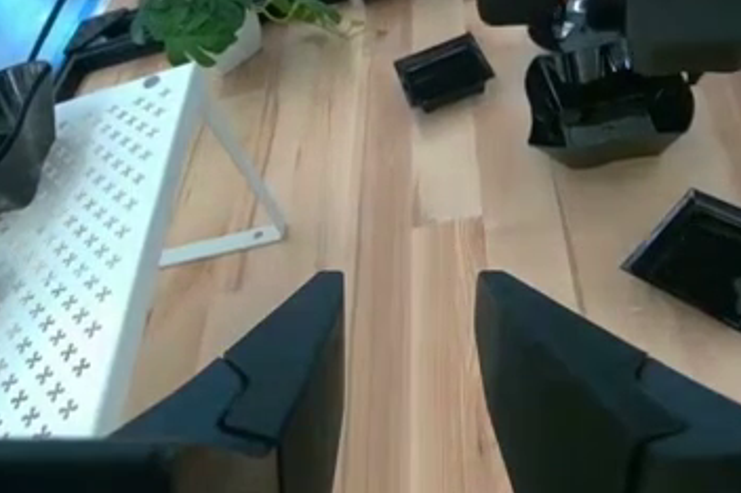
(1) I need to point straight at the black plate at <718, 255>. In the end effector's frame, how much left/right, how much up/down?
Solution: 16.7 centimetres to the right, then 8.8 centimetres down
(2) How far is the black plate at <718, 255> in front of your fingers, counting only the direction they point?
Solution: 20.3 centimetres
